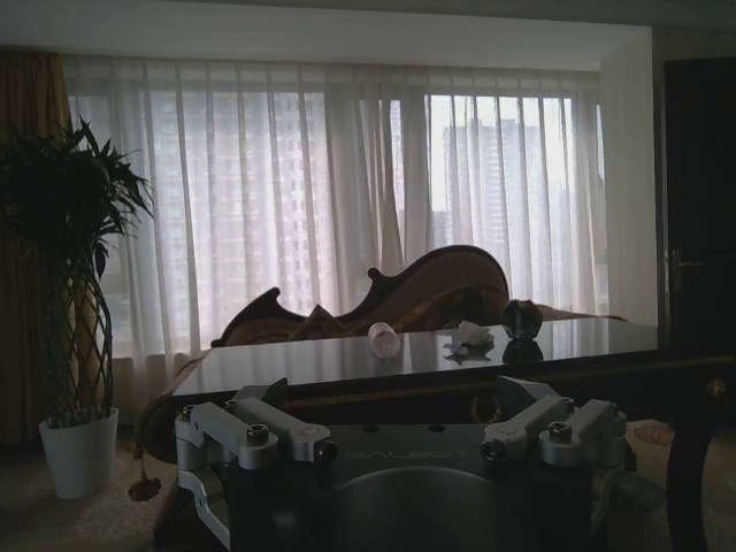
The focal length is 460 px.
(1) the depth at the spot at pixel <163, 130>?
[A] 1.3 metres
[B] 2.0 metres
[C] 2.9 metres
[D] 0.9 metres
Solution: C
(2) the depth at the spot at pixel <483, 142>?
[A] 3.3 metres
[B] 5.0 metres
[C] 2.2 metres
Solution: A
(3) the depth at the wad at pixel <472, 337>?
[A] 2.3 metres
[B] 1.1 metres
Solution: B
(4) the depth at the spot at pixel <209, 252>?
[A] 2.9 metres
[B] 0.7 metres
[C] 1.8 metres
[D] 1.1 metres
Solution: A
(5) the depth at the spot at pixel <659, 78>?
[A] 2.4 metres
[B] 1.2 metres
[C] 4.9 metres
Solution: A
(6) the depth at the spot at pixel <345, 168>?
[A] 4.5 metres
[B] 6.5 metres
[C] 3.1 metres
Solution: C
